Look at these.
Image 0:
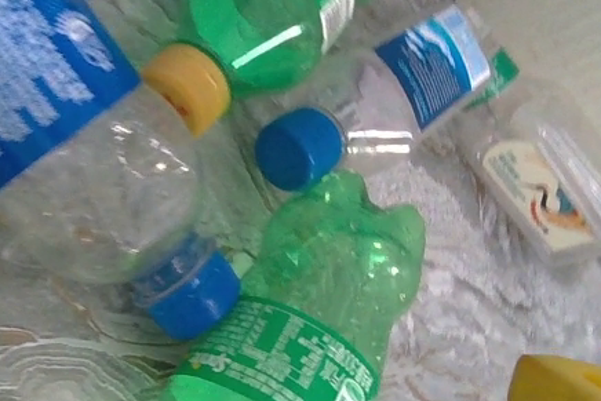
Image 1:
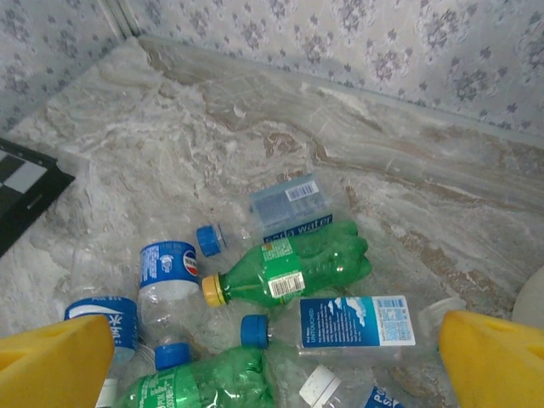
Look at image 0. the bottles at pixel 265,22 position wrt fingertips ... right 0 inches, up 2 inches, forward 5 inches
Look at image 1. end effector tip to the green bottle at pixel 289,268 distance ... 8 inches
